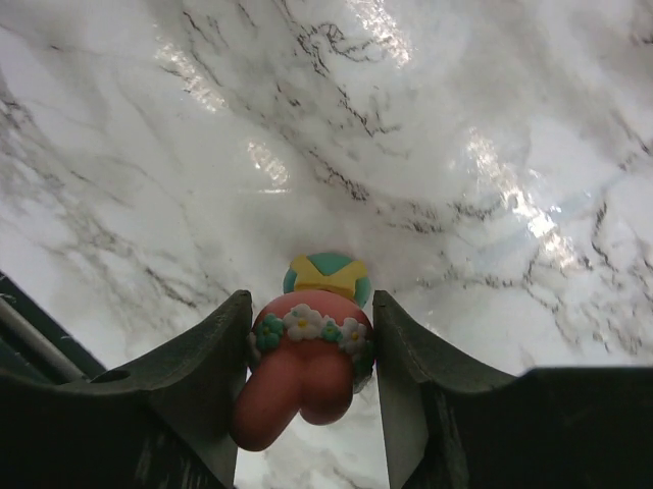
How far is the pink plastic toy seen at [304, 380] from where the picture was taken in centimetres? 11.0 cm.
How far from the camera would you say point [547, 65] is in centimetres? 14.6 cm.
Distance of point [97, 319] from the lens in centimetres? 21.1 cm.
So how far away from us is point [40, 146] in this picture in centimetres? 18.1 cm.
